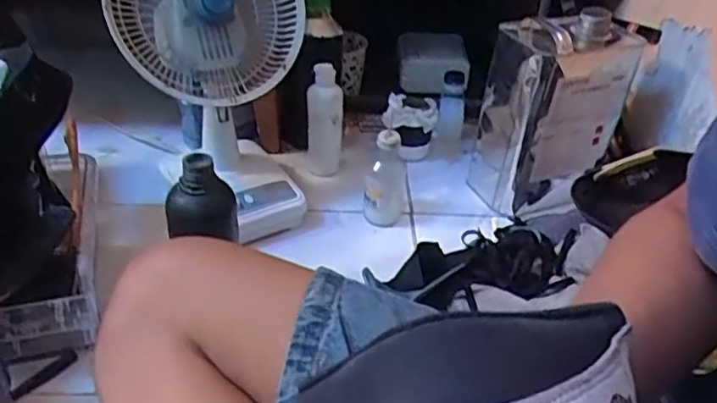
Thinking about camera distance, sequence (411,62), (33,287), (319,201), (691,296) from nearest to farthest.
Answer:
(691,296) < (33,287) < (319,201) < (411,62)

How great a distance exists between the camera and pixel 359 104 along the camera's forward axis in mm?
1006

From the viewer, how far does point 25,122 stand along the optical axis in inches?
24.82

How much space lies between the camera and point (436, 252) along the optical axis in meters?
0.71

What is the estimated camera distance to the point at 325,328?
404 mm

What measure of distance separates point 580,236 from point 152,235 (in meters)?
0.54

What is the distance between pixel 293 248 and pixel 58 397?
0.982ft

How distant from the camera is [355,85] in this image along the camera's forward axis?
1058mm

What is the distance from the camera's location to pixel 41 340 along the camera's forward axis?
1.787 feet

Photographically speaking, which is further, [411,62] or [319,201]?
[411,62]

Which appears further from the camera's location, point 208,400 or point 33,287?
point 33,287

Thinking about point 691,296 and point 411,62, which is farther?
point 411,62

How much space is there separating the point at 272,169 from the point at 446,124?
307 mm

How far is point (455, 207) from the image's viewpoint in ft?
2.80

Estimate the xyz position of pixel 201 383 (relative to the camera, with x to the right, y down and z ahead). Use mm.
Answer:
(-98, 113, 381)

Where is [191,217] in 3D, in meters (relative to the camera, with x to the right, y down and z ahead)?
(-0.156, 0.015, 0.570)

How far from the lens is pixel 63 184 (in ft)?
2.36

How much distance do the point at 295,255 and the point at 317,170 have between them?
19.2cm

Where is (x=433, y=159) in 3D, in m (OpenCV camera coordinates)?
(0.114, -0.064, 0.937)

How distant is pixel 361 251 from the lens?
77.0 cm

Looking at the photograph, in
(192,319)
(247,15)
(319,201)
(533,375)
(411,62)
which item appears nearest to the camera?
(533,375)

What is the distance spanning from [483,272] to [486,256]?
0.072 ft

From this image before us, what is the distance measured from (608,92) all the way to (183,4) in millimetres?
517
